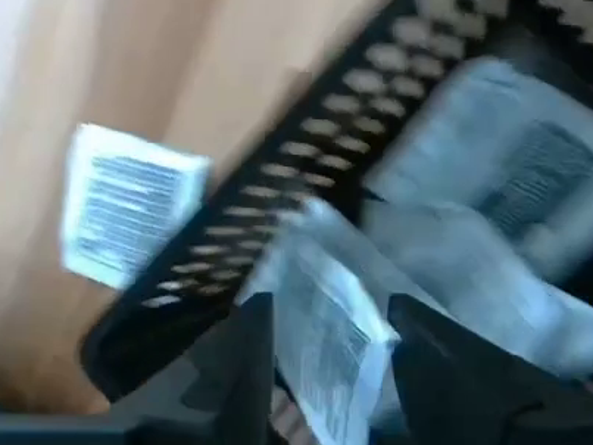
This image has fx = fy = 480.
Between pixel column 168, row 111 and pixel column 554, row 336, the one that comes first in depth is pixel column 554, row 336.
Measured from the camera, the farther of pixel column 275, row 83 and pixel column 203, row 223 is pixel column 275, row 83.
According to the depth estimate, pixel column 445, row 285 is 5in from the camera.
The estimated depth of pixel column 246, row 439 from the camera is 3in.
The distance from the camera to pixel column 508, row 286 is 5in.
